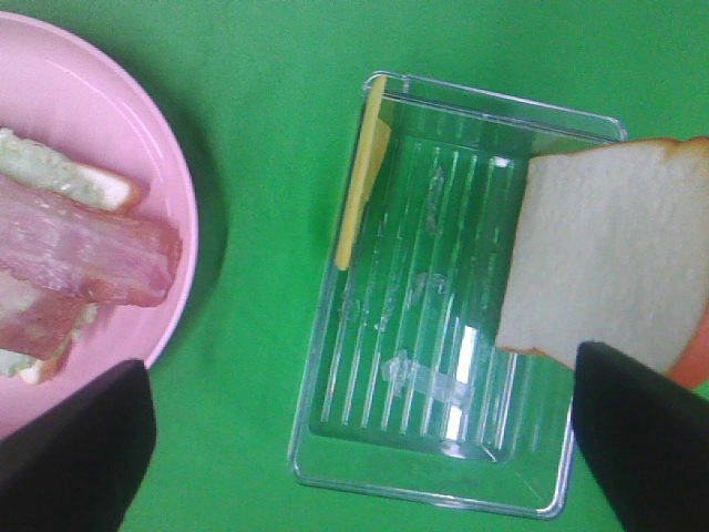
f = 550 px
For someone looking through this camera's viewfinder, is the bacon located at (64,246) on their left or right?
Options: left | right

left

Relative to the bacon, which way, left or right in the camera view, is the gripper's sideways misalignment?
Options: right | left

right

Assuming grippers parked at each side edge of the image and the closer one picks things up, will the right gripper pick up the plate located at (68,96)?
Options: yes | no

no

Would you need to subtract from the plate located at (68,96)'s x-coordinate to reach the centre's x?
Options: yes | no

no

